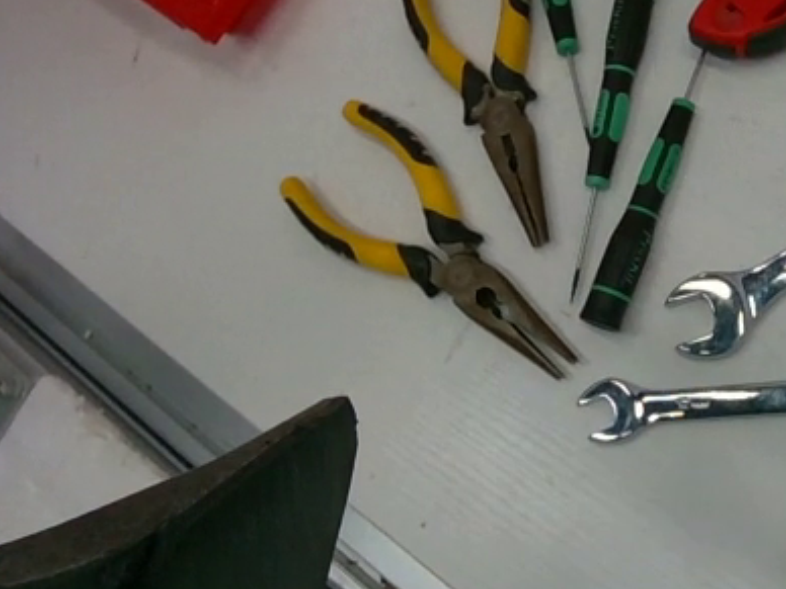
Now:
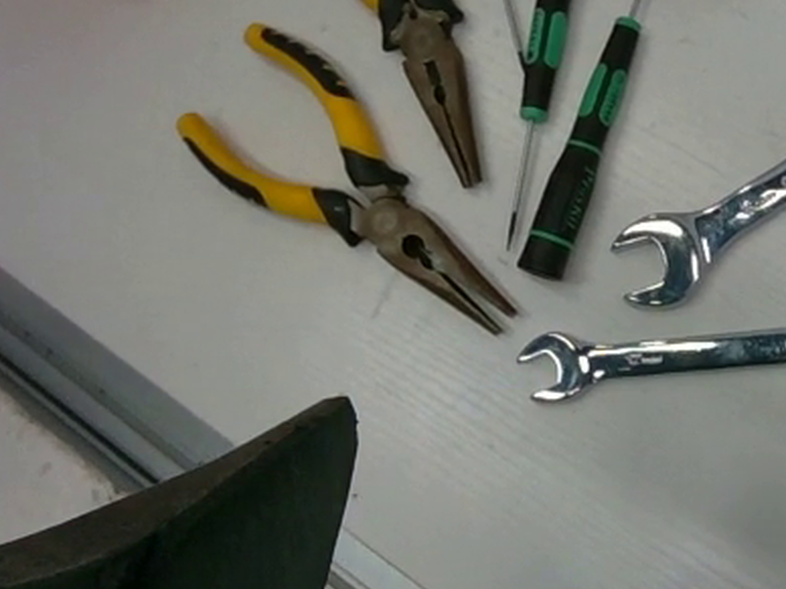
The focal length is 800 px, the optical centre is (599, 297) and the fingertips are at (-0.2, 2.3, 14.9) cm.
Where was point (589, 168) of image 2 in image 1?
[646, 231]
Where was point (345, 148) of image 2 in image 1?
[427, 210]
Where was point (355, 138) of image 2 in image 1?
[436, 201]
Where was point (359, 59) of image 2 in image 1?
[443, 132]
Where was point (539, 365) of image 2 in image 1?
[597, 408]
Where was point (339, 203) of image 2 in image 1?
[420, 258]
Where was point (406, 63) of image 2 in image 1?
[484, 136]
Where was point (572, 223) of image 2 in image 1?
[630, 279]
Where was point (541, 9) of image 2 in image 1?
[606, 90]
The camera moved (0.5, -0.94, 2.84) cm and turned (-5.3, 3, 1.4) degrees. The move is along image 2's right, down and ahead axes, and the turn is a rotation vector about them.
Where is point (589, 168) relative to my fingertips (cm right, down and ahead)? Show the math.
Same point in image 1: (646, 231)
Lens distortion: small, but the point shifts too little to triangulate reliably
Depth by eye ~ 27.9 cm
Right of the camera = (x - centre x) * depth / focal length = (589 - 599) * 27.9 / 800 = -0.3 cm
Down from the camera = (y - centre y) * depth / focal length = (168 - 297) * 27.9 / 800 = -4.5 cm
From the fingertips = (right, down, depth) - fingertips = (-0.3, -4.5, 27.9) - (-0.2, 2.3, 14.9) = (-0.1, -6.8, 13.0) cm
Between the fingers? no
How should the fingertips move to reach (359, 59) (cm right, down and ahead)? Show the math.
Same point in image 1: (443, 132)
Lens distortion: small
Without the rotation = (443, 132) rotated by (5.3, -3, -1.4) degrees = (390, 55)
Shift in x = 390 - 359 = 31 px
Pixels from centre = 390 - 599 = -209 px
Depth = (focal length * move right - pixels from centre * move ahead) / shift = (800 * 0.5 - (-209) * 2.84) / 31 = (400 - (-593.56)) / 31 = 993.56 / 31 = 32.1 cm
Right of the camera = (x - centre x) * depth / focal length = (359 - 599) * 32.1 / 800 = -9.6 cm
Down from the camera = (y - centre y) * depth / focal length = (59 - 297) * 32.1 / 800 = -9.5 cm
From the fingertips = (right, down, depth) - fingertips = (-9.6, -9.5, 32.1) - (-0.2, 2.3, 14.9) = (-9.4, -11.8, 17.2) cm
Between the fingers? no
